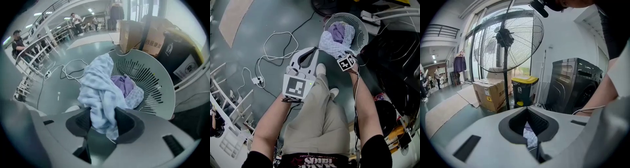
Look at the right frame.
Prompt: How far away from the viewer does the spot at <544, 102> sit?
Options: 78.8 in | 36.3 in | 16.7 in
Response: 36.3 in

Prompt: What depth would a depth sensor at the camera report for the spot at <504, 102>?
Options: 19.8 in | 36.1 in
Response: 36.1 in

Prompt: In this photo, does the spot at <568, 102> lie less than 20 in from the point the shot was taken from?
Options: Yes | No
Response: Yes

Prompt: Checking: how far is the spot at <507, 97> from my camera right now?
Options: 33.9 in | 16.0 in | 23.3 in
Response: 23.3 in

Prompt: What's the distance from my viewpoint to the spot at <539, 59>?
Options: 15.3 in | 35.5 in | 23.3 in
Response: 35.5 in

Prompt: Camera distance of the spot at <502, 90>?
Options: 18.1 in | 33.0 in | 60.2 in
Response: 33.0 in

Prompt: Not the pixel distance, the real one: how far is the spot at <504, 102> from the spot at <539, 59>?
Options: 43.8 in | 84.9 in
Response: 43.8 in

